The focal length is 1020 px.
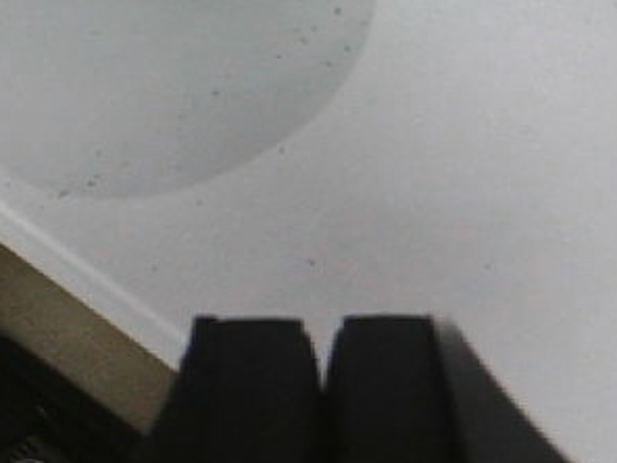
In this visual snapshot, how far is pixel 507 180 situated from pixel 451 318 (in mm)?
47

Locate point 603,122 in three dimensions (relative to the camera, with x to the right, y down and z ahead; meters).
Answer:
(0.094, -0.035, 0.326)

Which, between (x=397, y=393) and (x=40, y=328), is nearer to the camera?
(x=397, y=393)

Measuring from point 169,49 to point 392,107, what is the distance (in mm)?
75

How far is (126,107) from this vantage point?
0.328 meters

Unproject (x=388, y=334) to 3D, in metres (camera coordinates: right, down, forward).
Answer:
(0.009, 0.011, 0.111)

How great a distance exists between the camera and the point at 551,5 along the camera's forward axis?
1.092 feet

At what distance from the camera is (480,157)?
12.79 inches

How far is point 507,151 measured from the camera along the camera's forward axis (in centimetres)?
32.5

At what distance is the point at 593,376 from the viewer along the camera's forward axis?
0.314 metres

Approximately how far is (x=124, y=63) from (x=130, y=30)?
12 millimetres

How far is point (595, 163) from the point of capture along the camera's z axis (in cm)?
32.4

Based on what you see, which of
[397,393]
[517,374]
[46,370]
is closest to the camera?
[397,393]

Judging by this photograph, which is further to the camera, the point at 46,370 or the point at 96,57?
the point at 46,370

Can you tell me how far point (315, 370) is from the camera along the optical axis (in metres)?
0.106

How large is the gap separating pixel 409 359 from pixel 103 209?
9.03 inches

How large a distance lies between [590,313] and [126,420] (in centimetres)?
77.5

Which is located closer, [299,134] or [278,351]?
[278,351]

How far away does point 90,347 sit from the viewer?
1.042m

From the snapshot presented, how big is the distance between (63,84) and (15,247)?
0.054 metres

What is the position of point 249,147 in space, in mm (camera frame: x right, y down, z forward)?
(-19, -27, 325)

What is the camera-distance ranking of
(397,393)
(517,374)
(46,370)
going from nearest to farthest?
1. (397,393)
2. (517,374)
3. (46,370)

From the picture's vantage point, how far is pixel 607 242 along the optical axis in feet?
1.050
